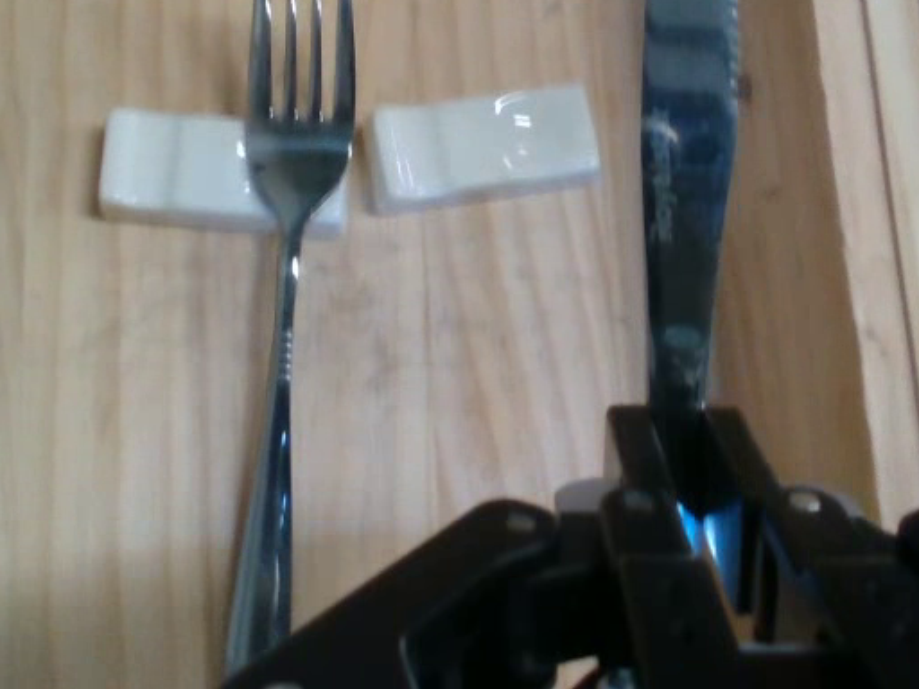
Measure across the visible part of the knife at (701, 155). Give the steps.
Physical size ≈ 1.4 cm
Opposite edges: (642, 154), (734, 157)
Size in the image = √((734 - 642)² + (157 - 154)²) = 92 px
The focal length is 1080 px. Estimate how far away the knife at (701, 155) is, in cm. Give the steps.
Distance = focal length × physical size / size in the image = 1080 × 1.4 / 92 = 16.4 cm
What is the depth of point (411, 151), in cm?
35.7
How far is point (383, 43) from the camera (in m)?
0.380
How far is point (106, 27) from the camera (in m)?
0.364
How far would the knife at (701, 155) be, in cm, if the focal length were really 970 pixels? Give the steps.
Distance = focal length × physical size / size in the image = 970 × 1.4 / 92 = 14.8 cm
